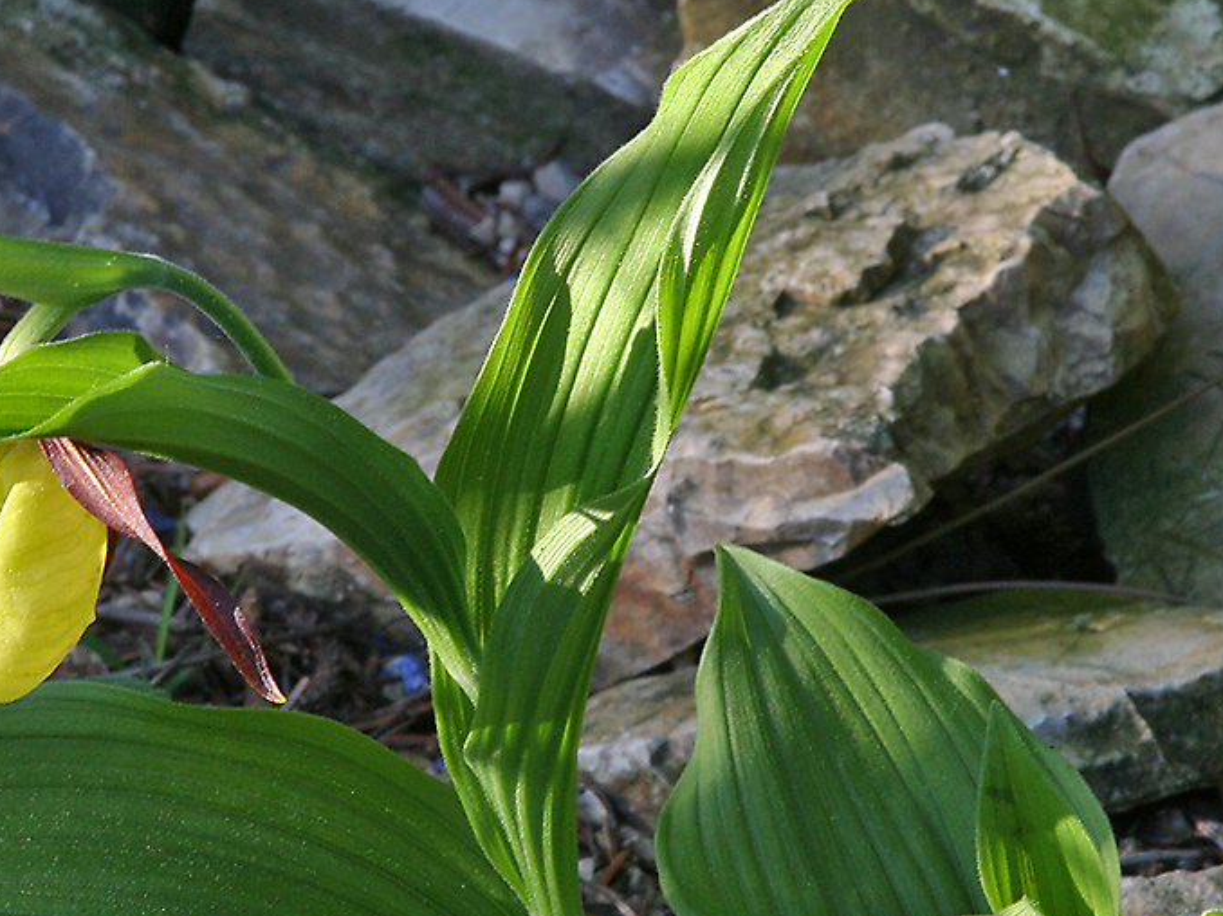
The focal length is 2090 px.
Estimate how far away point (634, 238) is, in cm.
32.7
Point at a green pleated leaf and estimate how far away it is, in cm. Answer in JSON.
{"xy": [599, 431], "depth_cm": 32.7}
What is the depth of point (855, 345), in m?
0.53
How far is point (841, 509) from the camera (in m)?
0.49
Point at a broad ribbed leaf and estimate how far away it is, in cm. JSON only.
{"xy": [128, 850], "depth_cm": 33.6}
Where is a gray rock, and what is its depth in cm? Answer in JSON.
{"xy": [818, 372], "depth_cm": 52.5}
